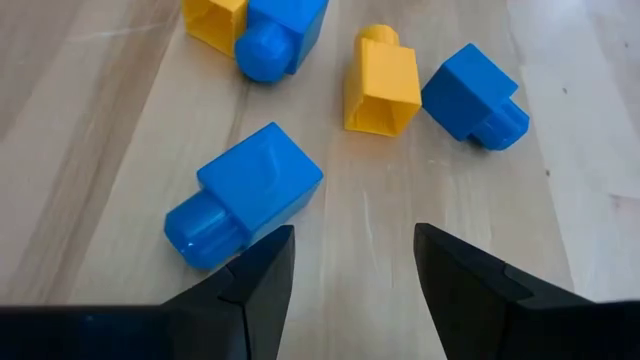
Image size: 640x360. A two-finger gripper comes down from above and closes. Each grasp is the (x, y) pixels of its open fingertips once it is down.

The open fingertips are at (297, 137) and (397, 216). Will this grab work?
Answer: No

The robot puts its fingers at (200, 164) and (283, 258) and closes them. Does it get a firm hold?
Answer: Yes

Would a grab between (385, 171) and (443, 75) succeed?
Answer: No

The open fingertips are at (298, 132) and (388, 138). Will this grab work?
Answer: No

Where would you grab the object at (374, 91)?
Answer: [[319, 77], [423, 110]]

